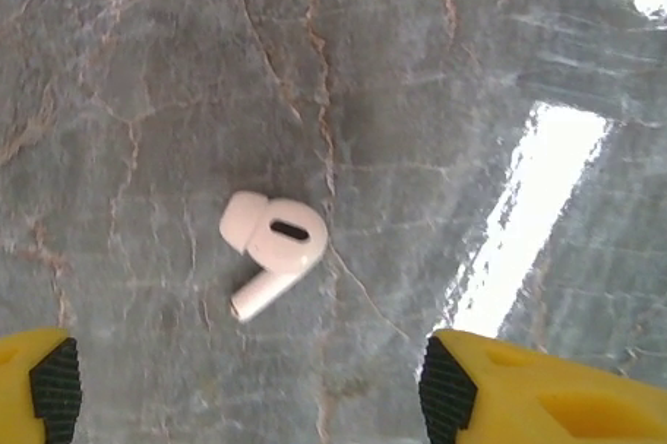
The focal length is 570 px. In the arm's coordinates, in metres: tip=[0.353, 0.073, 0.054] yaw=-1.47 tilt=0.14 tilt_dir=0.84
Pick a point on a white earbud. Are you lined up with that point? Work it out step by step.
White earbud: pixel (283, 232)
Spot straight below the gripper: (262, 267)
Offset right in the picture ≈ 0.004 m
Offset up in the picture ≈ 0.008 m
Picture right, in the arm's axes = (cos(yaw), sin(yaw)) = (cos(-1.47), sin(-1.47)) = (0.101, -0.995)
Picture up, in the arm's axes = (-sin(yaw), cos(yaw)) = (0.995, 0.101)
Move = offset right · picture right + offset up · picture up = 0.004 · (0.101, -0.995) + 0.008 · (0.995, 0.101) = (0.008, -0.003) m
Target = tip + move = (0.353, 0.073) + (0.008, -0.003) = (0.361, 0.070) m
Distance to move = √(0.008² + (-0.003)²) = 0.009 m
Lined up (within 0.02 m)? 0.009 < 0.02, so yes
